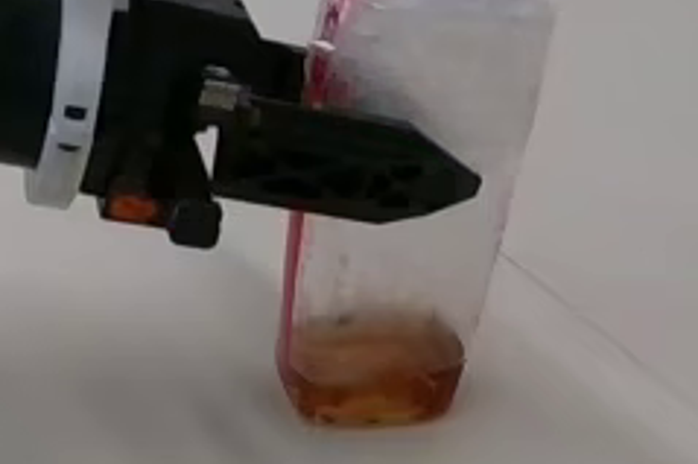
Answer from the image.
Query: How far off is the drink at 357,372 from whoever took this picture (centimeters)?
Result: About 36.1 cm
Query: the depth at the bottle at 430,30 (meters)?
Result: About 0.292 m
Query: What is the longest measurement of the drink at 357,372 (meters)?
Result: About 0.060 m
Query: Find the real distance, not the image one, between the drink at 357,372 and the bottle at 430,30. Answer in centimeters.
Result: About 11.0 cm
